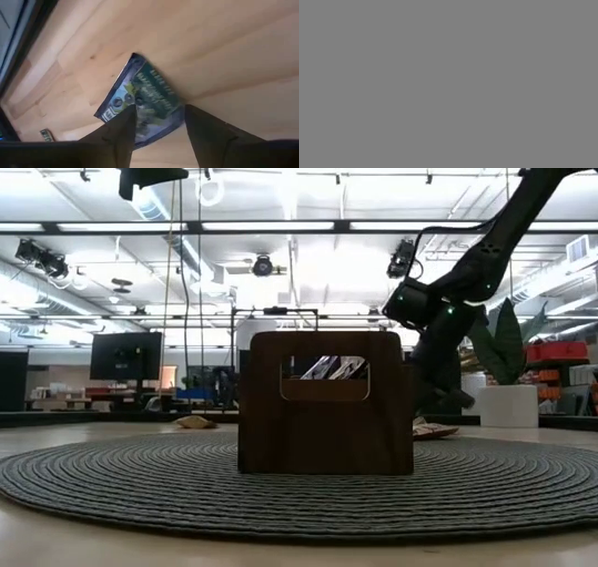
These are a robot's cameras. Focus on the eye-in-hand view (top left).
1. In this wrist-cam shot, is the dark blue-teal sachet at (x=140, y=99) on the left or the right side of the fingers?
left
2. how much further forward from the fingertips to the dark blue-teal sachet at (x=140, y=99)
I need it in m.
0.012
